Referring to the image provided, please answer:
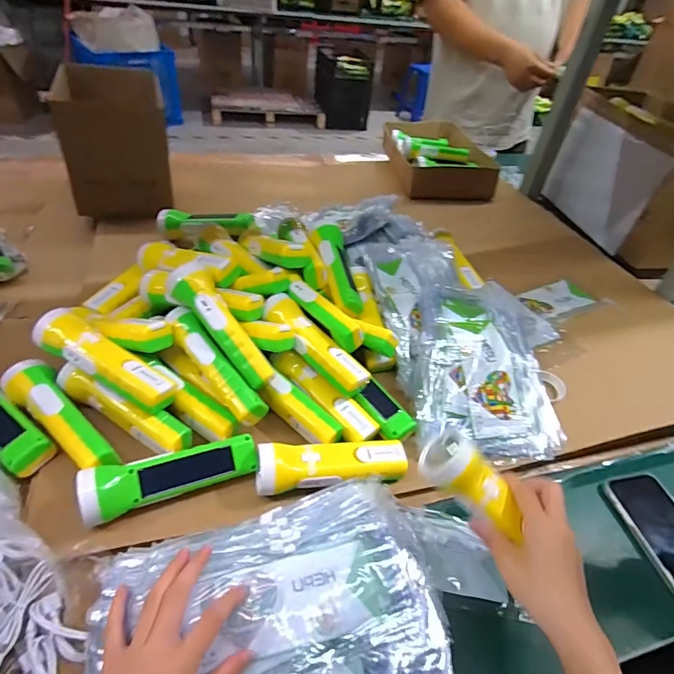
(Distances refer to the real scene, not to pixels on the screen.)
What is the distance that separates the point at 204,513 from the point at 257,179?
2.799 feet

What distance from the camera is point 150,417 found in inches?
18.44

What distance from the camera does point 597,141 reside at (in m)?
1.004

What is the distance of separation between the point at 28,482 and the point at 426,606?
0.421m

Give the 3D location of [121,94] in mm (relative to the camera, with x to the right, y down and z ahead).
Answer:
(-388, -436, 776)

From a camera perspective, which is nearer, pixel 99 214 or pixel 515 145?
pixel 99 214

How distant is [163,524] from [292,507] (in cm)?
13.4

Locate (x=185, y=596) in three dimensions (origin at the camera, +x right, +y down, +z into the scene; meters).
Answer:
(-0.122, 0.209, 0.349)

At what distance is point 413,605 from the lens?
1.283 ft

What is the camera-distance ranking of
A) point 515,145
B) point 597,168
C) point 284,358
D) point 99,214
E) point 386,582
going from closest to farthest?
point 386,582 → point 284,358 → point 99,214 → point 597,168 → point 515,145

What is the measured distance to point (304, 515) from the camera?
428mm

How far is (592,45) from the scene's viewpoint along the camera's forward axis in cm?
91.6

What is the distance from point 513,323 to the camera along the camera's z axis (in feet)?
2.087

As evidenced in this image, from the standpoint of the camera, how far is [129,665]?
1.042 ft

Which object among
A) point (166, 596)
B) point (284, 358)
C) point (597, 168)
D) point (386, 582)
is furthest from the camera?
point (597, 168)

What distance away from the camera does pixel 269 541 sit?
1.321 feet

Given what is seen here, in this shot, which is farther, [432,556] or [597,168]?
[597,168]

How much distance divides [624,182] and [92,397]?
109.3cm

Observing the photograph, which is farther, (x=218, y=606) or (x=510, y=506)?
(x=510, y=506)

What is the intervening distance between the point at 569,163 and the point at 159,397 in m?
1.117

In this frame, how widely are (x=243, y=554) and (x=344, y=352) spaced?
9.89 inches

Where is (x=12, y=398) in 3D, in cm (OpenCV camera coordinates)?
(-35.9, 6.8, 47.8)

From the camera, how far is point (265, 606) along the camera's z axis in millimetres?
365
